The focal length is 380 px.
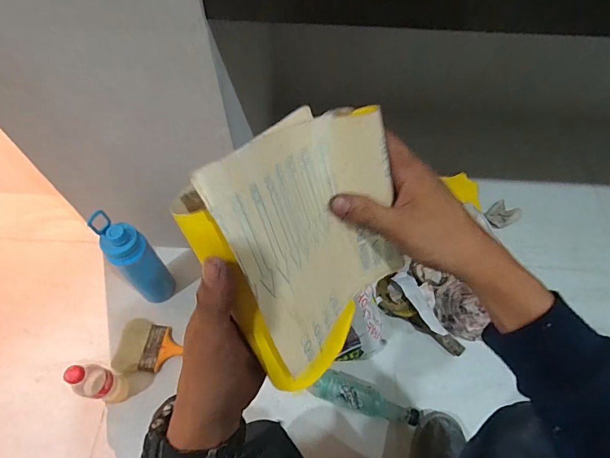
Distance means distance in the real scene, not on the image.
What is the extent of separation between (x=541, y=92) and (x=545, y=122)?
10.5 centimetres

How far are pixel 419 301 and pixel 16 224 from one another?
3.614 ft

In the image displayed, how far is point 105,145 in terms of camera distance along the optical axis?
0.627 meters

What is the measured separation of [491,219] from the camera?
3.278ft

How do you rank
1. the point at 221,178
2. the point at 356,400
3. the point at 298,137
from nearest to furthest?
the point at 221,178
the point at 298,137
the point at 356,400

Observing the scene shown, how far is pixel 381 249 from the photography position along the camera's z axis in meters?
0.334

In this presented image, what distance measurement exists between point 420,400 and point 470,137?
0.982 metres

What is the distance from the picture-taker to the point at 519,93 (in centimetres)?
120.0

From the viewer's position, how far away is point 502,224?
39.30 inches

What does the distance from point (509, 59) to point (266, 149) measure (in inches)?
47.77

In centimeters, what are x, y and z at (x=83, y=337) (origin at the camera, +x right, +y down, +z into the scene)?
(-50.3, 24.6, 85.8)

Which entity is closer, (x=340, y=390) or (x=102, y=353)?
(x=340, y=390)

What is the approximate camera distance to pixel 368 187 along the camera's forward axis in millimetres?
306

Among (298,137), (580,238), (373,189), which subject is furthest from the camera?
(580,238)

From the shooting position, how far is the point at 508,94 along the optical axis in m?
1.220

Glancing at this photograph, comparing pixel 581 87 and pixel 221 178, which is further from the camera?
pixel 581 87

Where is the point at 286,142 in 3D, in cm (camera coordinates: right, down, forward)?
(-1.3, -5.9, 25.8)

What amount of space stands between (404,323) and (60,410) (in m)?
0.765

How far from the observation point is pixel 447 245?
29.0 cm

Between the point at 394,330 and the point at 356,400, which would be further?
the point at 394,330

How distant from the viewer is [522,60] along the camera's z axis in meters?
1.131

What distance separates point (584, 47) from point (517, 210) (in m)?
0.480

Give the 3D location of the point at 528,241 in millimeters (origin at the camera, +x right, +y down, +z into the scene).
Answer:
(613, 35, 1036)
